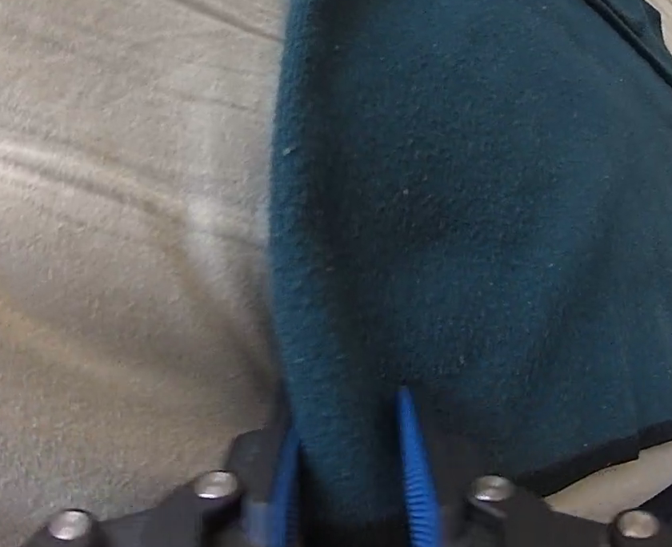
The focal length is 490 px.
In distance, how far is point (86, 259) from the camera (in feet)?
0.267

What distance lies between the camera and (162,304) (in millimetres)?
88

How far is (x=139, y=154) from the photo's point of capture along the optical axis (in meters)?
0.093

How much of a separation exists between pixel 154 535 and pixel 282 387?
0.147ft

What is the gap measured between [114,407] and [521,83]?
0.186 m

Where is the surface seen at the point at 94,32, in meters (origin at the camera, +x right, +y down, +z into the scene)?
(-0.054, -0.053, 0.091)

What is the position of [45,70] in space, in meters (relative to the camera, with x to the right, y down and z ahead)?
(-0.061, -0.042, 0.083)

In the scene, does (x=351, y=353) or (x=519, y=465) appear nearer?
(x=351, y=353)

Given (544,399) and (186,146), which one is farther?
(544,399)

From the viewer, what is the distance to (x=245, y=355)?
0.097 metres

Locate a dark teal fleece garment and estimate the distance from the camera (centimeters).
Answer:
[471, 160], 15.0 centimeters

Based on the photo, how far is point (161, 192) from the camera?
0.094m

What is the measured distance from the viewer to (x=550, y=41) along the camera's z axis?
0.714 ft

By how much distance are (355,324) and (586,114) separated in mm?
179

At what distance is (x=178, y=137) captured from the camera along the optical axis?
0.099 metres

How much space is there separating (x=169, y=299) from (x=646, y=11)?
53.4 cm

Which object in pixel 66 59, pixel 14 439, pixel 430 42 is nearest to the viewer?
pixel 14 439

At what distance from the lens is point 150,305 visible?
3.41 inches
